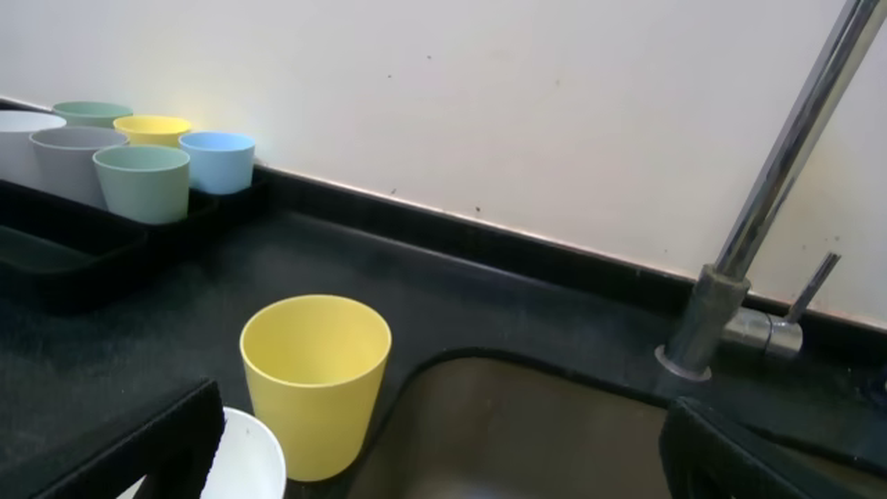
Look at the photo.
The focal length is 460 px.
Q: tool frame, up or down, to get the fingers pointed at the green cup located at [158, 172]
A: Move the gripper down.
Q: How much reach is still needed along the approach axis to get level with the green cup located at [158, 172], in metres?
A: Around 0.304 m to go.
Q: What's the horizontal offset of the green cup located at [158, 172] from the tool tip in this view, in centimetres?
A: From here, 25.4 cm to the left.
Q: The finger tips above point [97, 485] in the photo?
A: Yes.
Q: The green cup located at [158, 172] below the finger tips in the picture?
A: No.
